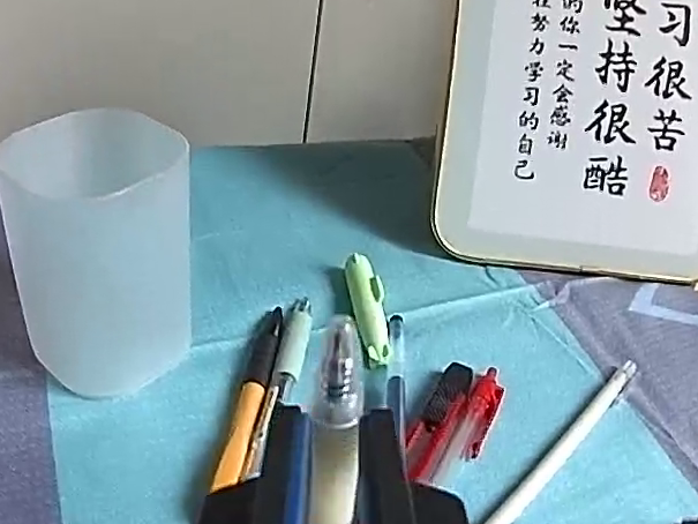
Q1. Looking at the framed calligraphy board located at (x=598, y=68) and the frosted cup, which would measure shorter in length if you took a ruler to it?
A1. the frosted cup

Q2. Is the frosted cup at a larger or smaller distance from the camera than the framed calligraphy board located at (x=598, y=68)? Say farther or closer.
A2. closer

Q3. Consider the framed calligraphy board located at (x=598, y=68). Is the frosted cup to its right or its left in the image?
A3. left

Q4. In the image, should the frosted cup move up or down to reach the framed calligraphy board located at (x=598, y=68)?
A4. up

